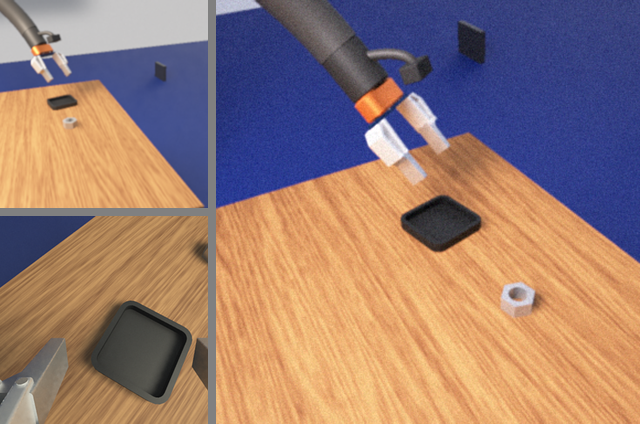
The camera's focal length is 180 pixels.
As far as I can tell, the tray at (x=142, y=351) is 21.1 centimetres from the camera.
The z-distance from the camera to the spot at (x=29, y=296) is 24.0 centimetres.
Looking at the spot at (x=13, y=260) and the spot at (x=22, y=420), the one further back is the spot at (x=13, y=260).
The tray at (x=142, y=351) and the spot at (x=22, y=420) are 16.3 centimetres apart.
The spot at (x=80, y=263) appears at a camera distance of 25.9 centimetres.
Measured from the camera, the spot at (x=93, y=396) is 19.8 centimetres away.
The distance between the camera and the spot at (x=150, y=335) comes out to 21.8 centimetres.
